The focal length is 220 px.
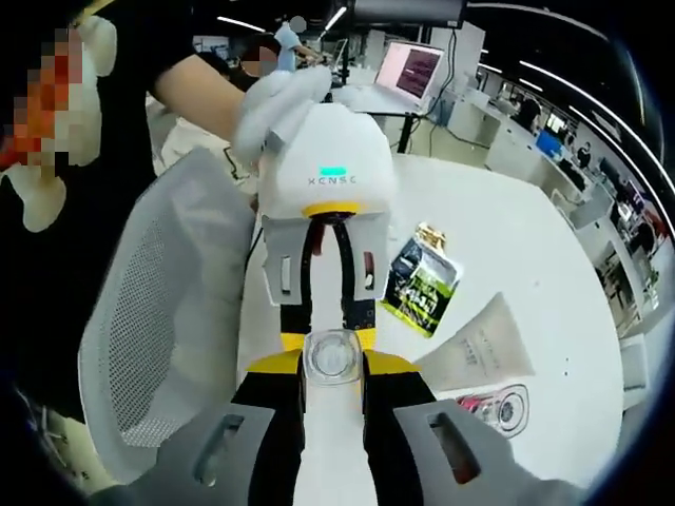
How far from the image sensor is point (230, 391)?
0.229 meters

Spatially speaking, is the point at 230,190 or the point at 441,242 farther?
the point at 441,242

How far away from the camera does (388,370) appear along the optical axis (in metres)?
0.084

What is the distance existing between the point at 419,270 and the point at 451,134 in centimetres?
380.0

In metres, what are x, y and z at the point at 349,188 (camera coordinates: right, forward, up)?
(0.006, 0.084, 0.026)

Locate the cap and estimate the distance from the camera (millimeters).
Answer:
(332,356), 99 millimeters

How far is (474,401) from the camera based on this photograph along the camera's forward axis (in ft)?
0.385

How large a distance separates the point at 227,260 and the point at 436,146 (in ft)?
10.044

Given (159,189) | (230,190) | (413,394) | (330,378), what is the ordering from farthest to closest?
(230,190)
(159,189)
(330,378)
(413,394)

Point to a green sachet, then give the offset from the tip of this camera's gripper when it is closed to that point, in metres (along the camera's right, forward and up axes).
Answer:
(422, 280), offset (0.130, 0.210, 0.012)

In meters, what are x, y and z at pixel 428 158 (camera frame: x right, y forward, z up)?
(0.306, 0.632, 0.310)

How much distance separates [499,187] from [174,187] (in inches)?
34.66

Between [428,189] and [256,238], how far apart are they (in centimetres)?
42.2

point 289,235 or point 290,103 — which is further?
point 289,235

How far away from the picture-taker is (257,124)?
0.251 feet

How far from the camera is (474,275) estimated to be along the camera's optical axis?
1.168 ft

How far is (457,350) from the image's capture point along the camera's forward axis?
0.477 ft

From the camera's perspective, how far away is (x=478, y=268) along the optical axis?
367mm

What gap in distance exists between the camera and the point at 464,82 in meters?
2.289

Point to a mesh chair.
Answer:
(157,336)
